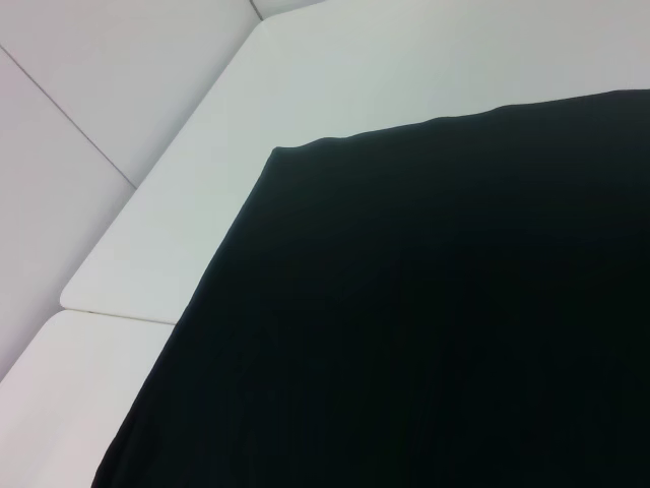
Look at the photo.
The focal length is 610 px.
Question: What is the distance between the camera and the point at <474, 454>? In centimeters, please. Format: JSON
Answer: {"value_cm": 38}

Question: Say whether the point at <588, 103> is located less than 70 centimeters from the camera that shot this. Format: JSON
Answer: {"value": true}

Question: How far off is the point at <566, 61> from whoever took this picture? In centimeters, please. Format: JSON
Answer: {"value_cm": 59}

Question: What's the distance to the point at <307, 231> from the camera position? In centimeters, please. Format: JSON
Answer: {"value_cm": 61}

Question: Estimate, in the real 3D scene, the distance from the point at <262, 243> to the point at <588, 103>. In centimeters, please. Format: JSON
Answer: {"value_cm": 33}

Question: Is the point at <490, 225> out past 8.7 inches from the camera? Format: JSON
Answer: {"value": true}

